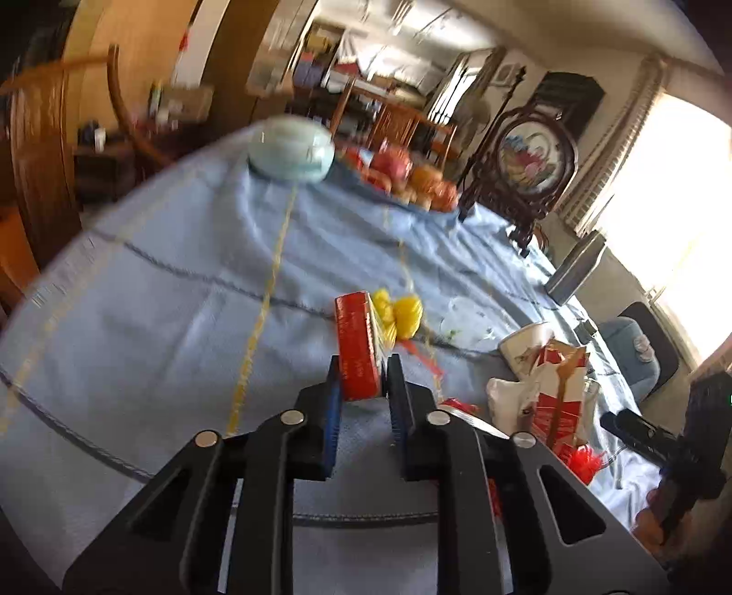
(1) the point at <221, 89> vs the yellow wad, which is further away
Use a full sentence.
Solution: Between the point at <221, 89> and the yellow wad, the object deeper in the scene is the point at <221, 89>.
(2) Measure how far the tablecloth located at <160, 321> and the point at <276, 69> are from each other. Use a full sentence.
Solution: The distance from the tablecloth located at <160, 321> to the point at <276, 69> is 122.1 inches.
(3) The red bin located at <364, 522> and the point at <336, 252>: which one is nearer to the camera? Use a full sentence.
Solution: The camera can't see the red bin from here.
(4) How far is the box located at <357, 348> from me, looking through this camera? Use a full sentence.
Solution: Measured from the camera, the box located at <357, 348> is 4.4 inches away.
